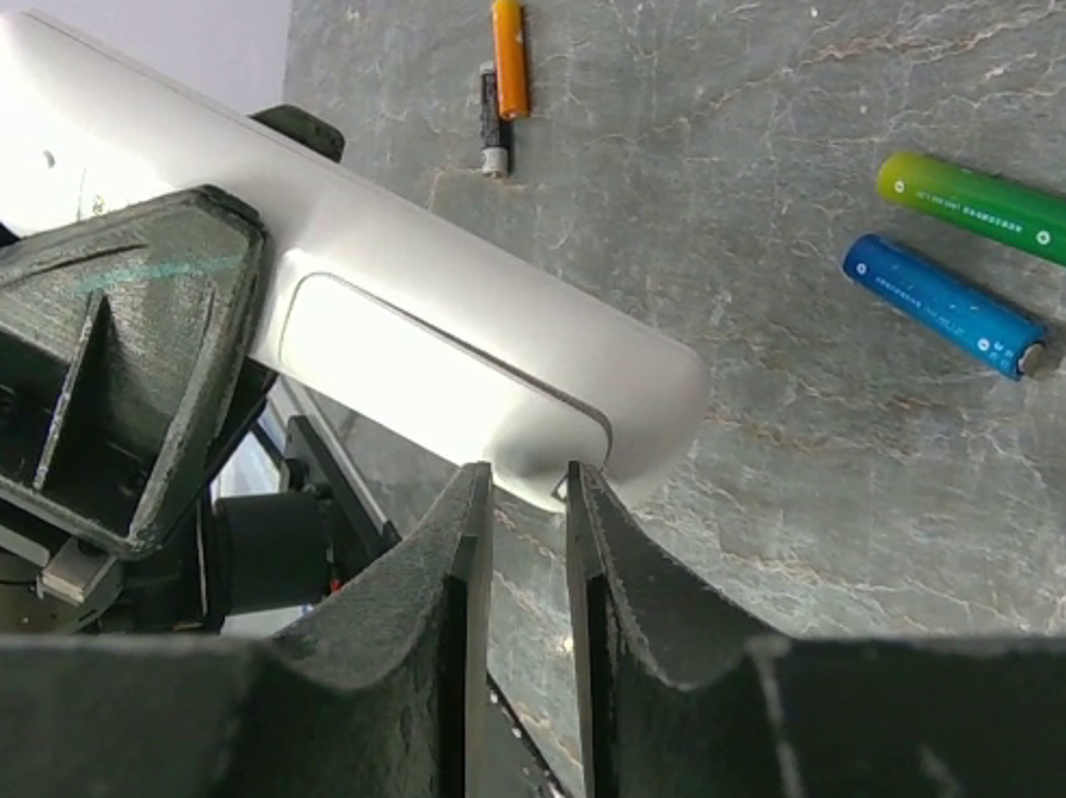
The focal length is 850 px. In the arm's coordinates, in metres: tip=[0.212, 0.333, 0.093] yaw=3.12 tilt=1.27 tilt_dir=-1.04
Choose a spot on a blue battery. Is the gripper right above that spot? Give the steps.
Blue battery: at (945, 306)
Going straight down, the gripper lands at: (524, 481)
Offset right in the picture ≈ 0.035 m
Offset up in the picture ≈ 0.032 m
Picture right, in the arm's axes = (cos(yaw), sin(yaw)) = (cos(3.12), sin(3.12)) = (-1.000, 0.022)
Picture up, in the arm's axes = (-sin(yaw), cos(yaw)) = (-0.022, -1.000)
Move = offset right × picture right + offset up × picture up = 0.035 × (-1.000, 0.022) + 0.032 × (-0.022, -1.000) = (-0.036, -0.031) m
New position = tip + move = (0.212, 0.333) + (-0.036, -0.031) = (0.176, 0.302) m
Length of the move = √((-0.036)² + (-0.031)²) = 0.048 m
Lined up (within 0.02 m)? 0.048 ≥ 0.02, so no
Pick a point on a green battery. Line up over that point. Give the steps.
Green battery: at (995, 210)
Going straight down, the gripper lands at: (524, 481)
Offset right in the picture ≈ 0.046 m
Offset up in the picture ≈ 0.047 m
Picture right, in the arm's axes = (cos(yaw), sin(yaw)) = (cos(3.12), sin(3.12)) = (-1.000, 0.022)
Picture up, in the arm's axes = (-sin(yaw), cos(yaw)) = (-0.022, -1.000)
Move = offset right × picture right + offset up × picture up = 0.046 × (-1.000, 0.022) + 0.047 × (-0.022, -1.000) = (-0.047, -0.046) m
New position = tip + move = (0.212, 0.333) + (-0.047, -0.046) = (0.165, 0.287) m
Length of the move = √((-0.047)² + (-0.046)²) = 0.066 m
Lined up before the move (within 0.02 m)? 0.066 ≥ 0.02, so no
